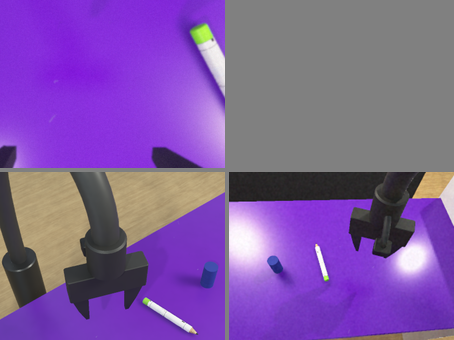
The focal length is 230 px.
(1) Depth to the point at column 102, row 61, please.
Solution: Approx. 23.2 centimetres.
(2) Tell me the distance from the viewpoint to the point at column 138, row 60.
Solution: Approx. 23.8 centimetres.
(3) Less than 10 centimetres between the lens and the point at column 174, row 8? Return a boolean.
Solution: False
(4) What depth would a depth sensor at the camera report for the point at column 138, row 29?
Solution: Approx. 23.2 centimetres.
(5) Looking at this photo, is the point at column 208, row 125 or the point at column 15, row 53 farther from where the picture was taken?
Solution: The point at column 208, row 125.
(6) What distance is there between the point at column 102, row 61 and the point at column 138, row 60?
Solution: Approx. 3.7 centimetres.
